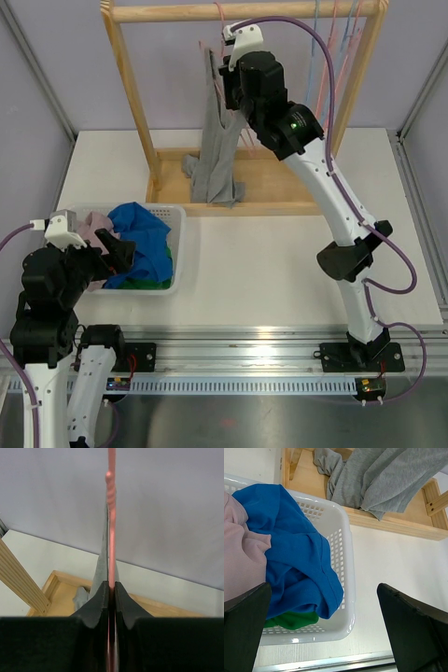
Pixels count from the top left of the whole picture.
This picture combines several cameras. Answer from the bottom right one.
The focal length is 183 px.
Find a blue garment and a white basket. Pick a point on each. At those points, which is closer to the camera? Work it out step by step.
Blue garment: pixel (294, 551), depth ≈ 28.0 cm
White basket: pixel (346, 546), depth ≈ 35.7 cm
Comparison: 28.0 < 35.7
Answer: blue garment
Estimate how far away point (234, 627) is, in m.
0.087
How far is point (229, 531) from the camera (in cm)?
21.2
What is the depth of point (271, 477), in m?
0.460
